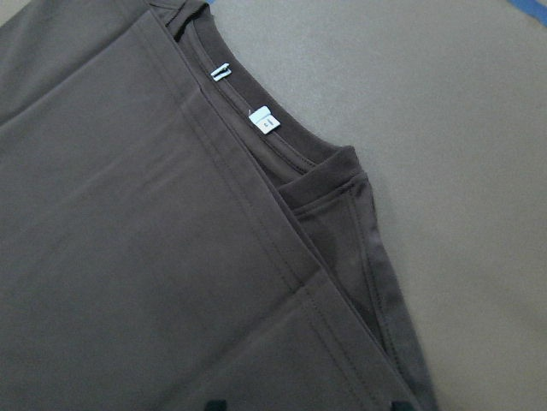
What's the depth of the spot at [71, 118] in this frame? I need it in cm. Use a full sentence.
In camera coordinates, the spot at [71, 118] has a depth of 30.5 centimetres.
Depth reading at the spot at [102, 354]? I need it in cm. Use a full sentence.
The estimated depth of the spot at [102, 354] from the camera is 23.0 centimetres.
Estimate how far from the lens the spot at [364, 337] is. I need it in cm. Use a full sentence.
The distance between the lens and the spot at [364, 337] is 19.0 centimetres.
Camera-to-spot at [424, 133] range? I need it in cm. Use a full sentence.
The camera sees the spot at [424, 133] at a depth of 21.9 centimetres.
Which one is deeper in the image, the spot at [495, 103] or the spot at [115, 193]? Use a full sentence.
Of the spot at [115, 193] and the spot at [495, 103], the one with the larger depth is the spot at [115, 193].
